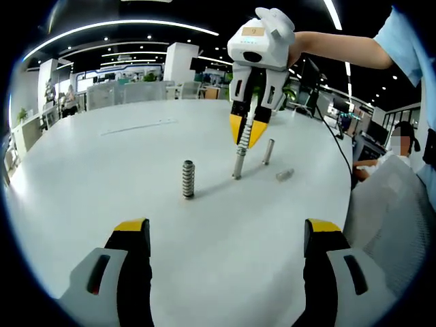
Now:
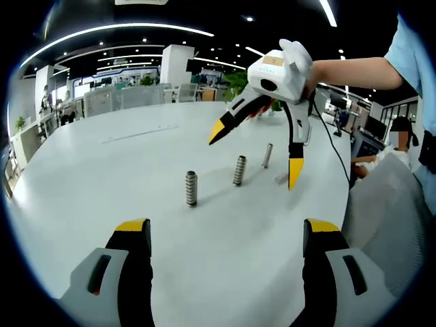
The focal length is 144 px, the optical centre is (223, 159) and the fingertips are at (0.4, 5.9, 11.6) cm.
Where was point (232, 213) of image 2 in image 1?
[231, 208]
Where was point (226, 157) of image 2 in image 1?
[227, 152]
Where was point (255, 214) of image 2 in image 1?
[254, 209]
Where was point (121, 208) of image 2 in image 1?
[118, 200]
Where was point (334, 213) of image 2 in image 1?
[335, 214]
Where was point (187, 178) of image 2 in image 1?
[184, 167]
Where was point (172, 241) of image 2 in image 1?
[168, 236]
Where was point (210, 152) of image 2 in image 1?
[211, 146]
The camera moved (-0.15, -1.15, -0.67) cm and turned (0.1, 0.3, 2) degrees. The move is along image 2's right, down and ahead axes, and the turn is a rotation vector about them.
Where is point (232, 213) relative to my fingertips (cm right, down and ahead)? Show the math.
Match in image 1: (231, 208)
Lens distortion: small
Corrected for the turn = (231, 208) rotated by (-0.1, -0.3, -2) degrees = (232, 208)
Parallax in y = 208 - 213 = -5 px, too small to triangulate
Depth by eye: about 20.5 cm
Right of the camera: about 1.3 cm
Down from the camera: about 8.2 cm
Offset = (right, down, depth) - fingertips = (1.3, 8.2, 20.5) - (0.4, 5.9, 11.6) = (0.9, 2.3, 8.9) cm
Between the fingers? no
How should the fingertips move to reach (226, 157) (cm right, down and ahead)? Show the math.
Match in image 1: (227, 152)
Lens distortion: small
Corrected for the turn = (227, 152) rotated by (-0.1, -0.3, -2) degrees = (226, 152)
Parallax in y = 152 - 157 = -5 px, too small to triangulate
Depth by eye: about 35.5 cm
Right of the camera: about 0.7 cm
Down from the camera: about -0.3 cm
Offset = (right, down, depth) - fingertips = (0.7, -0.3, 35.5) - (0.4, 5.9, 11.6) = (0.3, -6.2, 23.9) cm
Between the fingers? no
